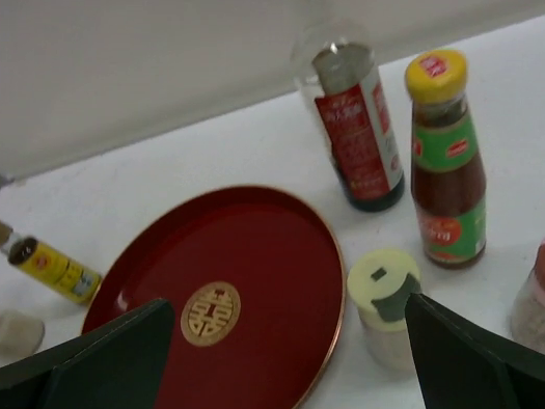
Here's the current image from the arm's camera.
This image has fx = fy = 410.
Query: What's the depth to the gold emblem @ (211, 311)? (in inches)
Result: 16.6 in
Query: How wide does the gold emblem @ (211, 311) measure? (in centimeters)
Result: 7.0 cm
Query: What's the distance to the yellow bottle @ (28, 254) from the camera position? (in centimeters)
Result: 42.3 cm
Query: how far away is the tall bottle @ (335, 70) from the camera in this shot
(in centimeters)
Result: 29.6 cm
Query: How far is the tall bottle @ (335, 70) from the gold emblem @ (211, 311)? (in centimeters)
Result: 26.0 cm
